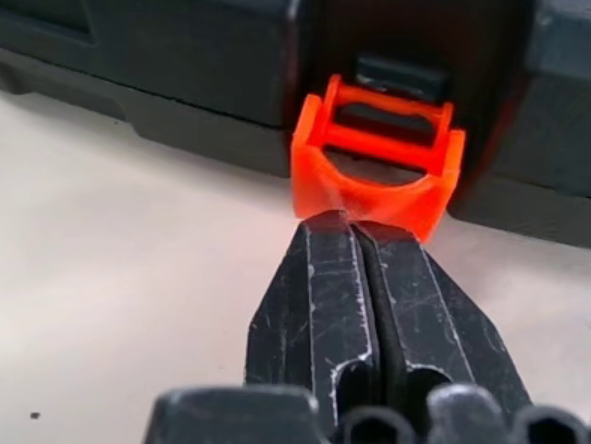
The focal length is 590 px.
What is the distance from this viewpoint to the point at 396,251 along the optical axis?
0.085 m

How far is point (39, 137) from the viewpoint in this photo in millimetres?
154

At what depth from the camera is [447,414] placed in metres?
0.056

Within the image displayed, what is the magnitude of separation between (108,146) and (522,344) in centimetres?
11.0

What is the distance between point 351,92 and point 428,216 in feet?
0.081

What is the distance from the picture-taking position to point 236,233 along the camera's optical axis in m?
0.138

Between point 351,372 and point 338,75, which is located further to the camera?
point 338,75

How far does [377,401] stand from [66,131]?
0.400 feet

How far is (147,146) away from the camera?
15.1 centimetres

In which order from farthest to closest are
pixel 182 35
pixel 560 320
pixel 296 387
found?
pixel 560 320 → pixel 182 35 → pixel 296 387

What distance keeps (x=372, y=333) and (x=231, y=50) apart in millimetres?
53

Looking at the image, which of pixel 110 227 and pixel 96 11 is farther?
pixel 110 227

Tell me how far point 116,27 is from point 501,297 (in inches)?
3.70

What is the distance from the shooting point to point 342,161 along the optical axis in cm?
10.3

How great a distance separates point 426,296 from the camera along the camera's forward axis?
7.1 centimetres

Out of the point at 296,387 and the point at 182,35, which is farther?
the point at 182,35

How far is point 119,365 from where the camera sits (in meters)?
0.130

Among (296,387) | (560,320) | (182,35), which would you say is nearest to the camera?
(296,387)

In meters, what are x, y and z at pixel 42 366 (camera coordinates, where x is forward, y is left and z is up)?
(0.131, 0.055, -0.032)

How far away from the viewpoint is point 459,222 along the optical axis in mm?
134

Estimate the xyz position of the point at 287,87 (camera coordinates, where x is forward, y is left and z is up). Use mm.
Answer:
(100, 1, 23)

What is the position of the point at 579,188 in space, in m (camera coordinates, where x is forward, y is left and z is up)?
(0.102, -0.050, 0.006)

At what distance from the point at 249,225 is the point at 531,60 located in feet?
0.245
